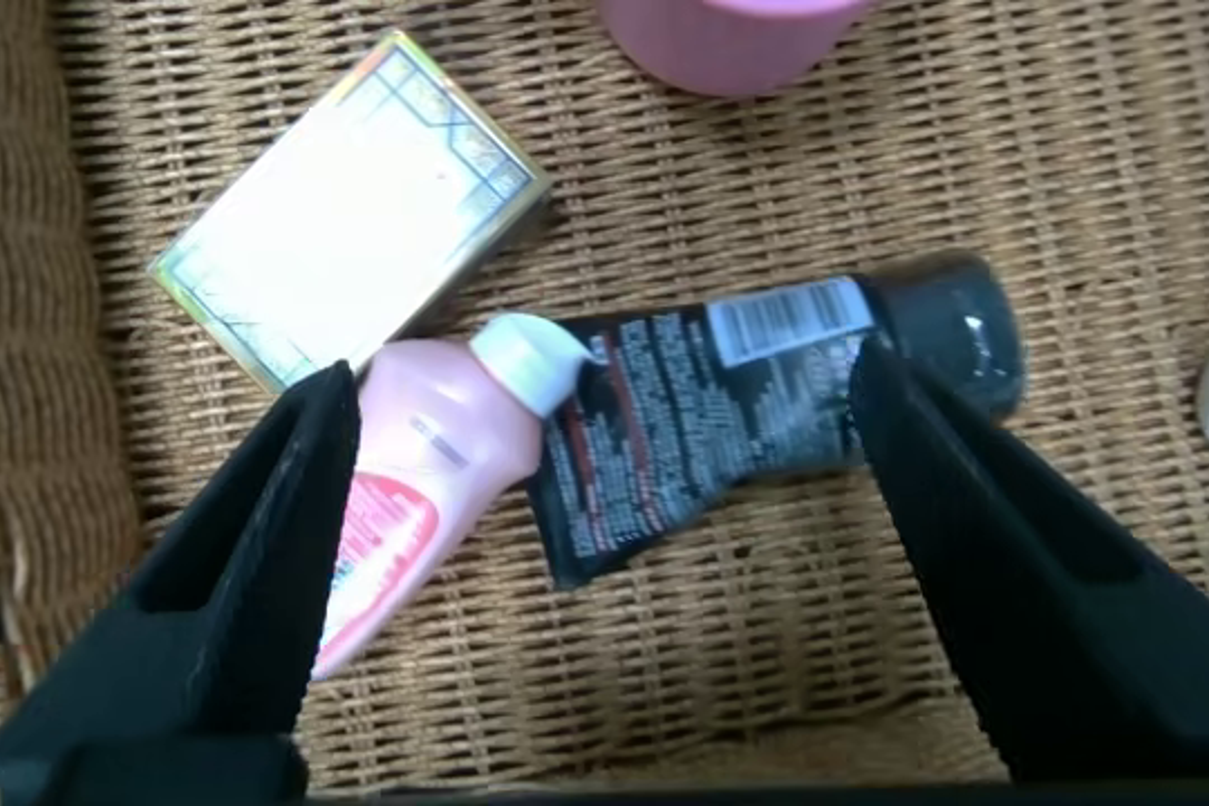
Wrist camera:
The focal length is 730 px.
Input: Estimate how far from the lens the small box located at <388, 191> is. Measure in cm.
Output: 19.9 centimeters
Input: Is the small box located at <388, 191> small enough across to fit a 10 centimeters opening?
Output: Yes
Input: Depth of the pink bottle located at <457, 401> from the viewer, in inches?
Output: 7.3 inches
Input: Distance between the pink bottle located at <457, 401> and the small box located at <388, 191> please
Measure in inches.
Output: 2.5 inches
